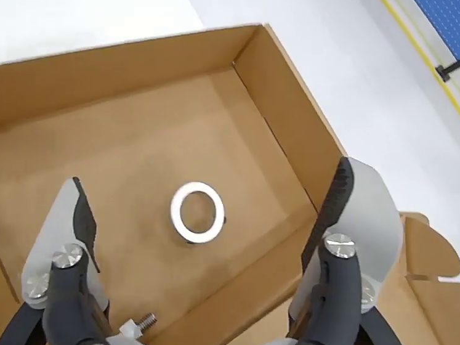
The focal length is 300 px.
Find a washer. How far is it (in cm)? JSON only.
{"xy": [175, 211], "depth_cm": 25.7}
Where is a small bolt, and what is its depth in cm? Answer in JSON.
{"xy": [140, 325], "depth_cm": 22.2}
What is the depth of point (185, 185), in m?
0.268
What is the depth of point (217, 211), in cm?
26.9
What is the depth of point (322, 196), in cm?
31.2
